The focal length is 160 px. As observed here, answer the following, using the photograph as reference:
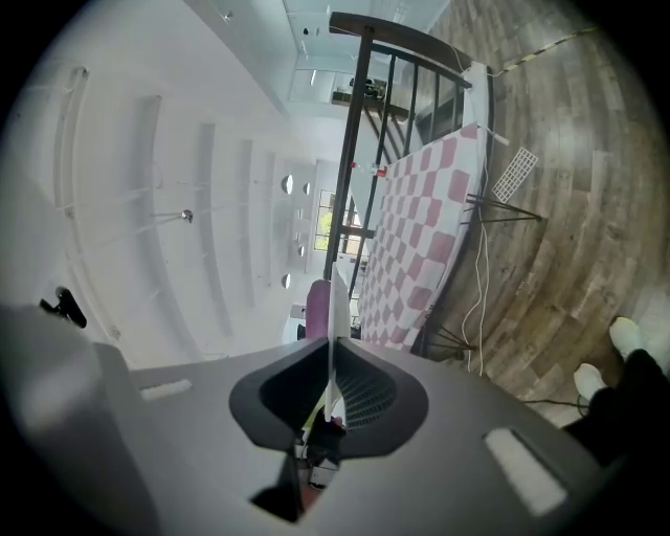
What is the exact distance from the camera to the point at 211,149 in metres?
2.442

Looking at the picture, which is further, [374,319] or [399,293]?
[374,319]

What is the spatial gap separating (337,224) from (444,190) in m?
0.782

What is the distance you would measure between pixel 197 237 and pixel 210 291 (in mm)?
1403

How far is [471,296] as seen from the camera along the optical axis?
3.129 ft

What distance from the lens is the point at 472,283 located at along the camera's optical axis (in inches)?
38.03

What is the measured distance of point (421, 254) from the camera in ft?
1.584

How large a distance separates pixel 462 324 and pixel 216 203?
477.7cm

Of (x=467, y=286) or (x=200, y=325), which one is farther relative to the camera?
(x=200, y=325)

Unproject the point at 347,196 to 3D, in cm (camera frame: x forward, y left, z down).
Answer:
(103.5, -7.7, -46.6)

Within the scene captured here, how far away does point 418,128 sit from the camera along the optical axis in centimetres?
189.4

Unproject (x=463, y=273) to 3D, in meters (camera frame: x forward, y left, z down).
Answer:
(1.071, -1.017, 0.075)

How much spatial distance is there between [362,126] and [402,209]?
236.7 centimetres

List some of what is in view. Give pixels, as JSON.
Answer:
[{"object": "eggplant", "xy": [313, 307]}]

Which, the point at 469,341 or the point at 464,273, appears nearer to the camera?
the point at 469,341

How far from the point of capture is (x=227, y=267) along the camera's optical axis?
3.918m

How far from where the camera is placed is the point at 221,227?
11.442 ft

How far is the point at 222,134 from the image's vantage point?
262.5 cm
